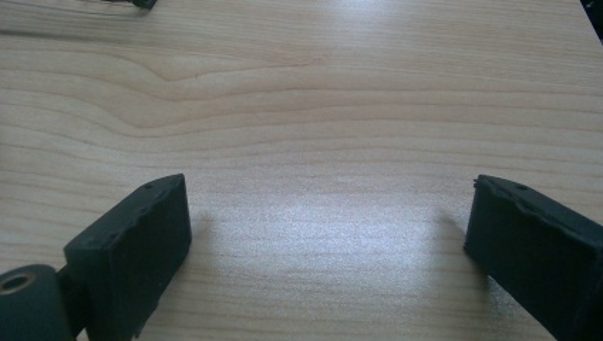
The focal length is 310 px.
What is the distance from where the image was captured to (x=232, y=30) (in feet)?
0.484

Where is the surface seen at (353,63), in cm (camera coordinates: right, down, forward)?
(2.3, -4.8, 13.8)

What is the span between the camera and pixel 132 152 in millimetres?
117

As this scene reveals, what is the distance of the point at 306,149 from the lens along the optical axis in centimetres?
11.8

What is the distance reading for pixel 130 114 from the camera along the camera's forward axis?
12.5cm

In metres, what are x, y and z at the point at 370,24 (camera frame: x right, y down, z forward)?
(0.034, -0.071, 0.149)

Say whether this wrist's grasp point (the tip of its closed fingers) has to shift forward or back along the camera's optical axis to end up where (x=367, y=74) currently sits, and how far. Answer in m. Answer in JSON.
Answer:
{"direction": "forward", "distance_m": 0.023}

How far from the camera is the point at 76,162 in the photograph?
0.375 feet

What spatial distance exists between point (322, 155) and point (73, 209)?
0.089m

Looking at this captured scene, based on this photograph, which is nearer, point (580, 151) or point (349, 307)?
point (349, 307)

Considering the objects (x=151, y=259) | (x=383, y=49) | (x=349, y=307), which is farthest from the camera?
(x=383, y=49)

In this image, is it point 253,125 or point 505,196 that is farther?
point 253,125

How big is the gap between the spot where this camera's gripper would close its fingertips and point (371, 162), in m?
0.020

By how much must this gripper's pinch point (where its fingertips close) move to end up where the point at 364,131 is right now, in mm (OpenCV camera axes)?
(16, -22, 10)

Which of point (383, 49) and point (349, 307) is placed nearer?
point (349, 307)

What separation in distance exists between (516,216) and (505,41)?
0.114m

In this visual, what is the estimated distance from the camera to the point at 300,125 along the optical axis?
123 millimetres

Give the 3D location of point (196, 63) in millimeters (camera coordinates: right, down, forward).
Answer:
(-46, -48, 138)

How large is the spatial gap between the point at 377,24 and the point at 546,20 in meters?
0.085

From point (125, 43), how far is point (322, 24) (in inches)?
3.66

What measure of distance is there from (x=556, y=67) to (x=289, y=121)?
0.124 m

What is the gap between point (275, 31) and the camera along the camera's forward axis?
0.147 m

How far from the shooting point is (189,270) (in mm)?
98

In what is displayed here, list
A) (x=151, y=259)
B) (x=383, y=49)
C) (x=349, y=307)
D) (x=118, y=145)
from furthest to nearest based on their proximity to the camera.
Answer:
1. (x=383, y=49)
2. (x=118, y=145)
3. (x=349, y=307)
4. (x=151, y=259)

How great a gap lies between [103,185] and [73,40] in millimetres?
83

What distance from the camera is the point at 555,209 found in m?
0.066

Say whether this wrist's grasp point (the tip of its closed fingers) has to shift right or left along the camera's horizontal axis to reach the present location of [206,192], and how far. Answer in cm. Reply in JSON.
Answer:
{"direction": "left", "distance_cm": 4.2}
